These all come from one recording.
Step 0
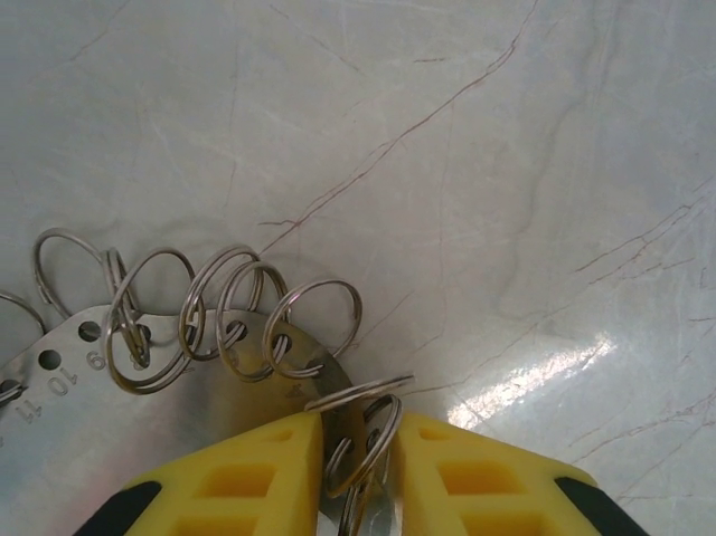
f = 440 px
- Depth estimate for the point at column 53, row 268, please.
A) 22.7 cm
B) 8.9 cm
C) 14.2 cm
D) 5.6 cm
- B
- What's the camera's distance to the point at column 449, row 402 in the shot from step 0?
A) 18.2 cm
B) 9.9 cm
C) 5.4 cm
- B
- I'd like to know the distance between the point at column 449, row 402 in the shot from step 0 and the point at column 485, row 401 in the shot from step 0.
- 0.9 cm
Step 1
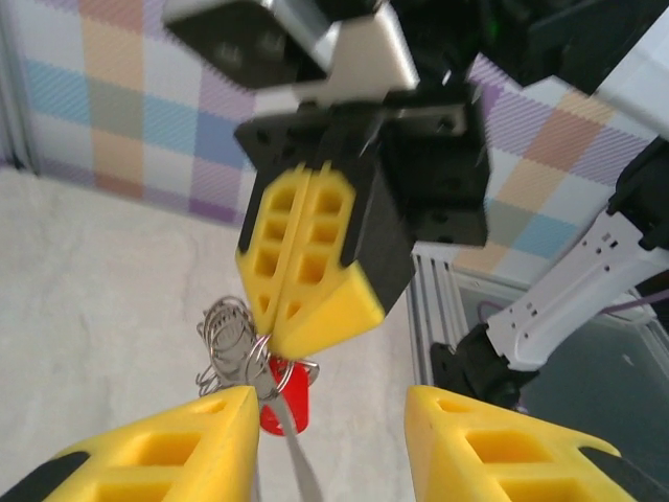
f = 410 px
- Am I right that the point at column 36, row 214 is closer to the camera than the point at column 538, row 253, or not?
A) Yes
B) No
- A
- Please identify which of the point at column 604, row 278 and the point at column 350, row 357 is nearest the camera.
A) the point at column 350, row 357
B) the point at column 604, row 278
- B
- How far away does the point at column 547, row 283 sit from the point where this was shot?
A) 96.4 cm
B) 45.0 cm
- B
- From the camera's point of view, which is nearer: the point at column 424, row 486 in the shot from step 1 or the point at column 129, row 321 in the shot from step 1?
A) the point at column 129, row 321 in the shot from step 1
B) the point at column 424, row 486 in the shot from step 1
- B
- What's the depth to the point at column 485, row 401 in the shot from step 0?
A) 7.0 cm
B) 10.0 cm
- B
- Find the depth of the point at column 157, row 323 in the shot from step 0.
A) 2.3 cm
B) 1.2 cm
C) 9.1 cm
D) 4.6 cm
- C
